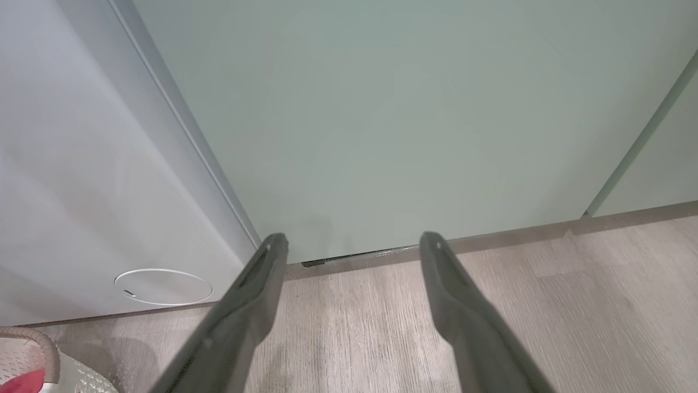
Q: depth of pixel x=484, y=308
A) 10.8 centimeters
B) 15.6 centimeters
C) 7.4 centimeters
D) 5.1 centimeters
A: C)
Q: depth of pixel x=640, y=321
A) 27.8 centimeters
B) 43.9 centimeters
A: B)
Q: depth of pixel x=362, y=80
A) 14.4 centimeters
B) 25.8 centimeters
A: B)
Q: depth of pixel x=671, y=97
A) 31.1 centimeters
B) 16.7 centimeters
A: A)
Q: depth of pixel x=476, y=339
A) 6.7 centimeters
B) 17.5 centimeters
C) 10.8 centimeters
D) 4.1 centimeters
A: A)
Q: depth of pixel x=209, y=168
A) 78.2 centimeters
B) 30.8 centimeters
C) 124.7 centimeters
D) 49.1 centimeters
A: B)
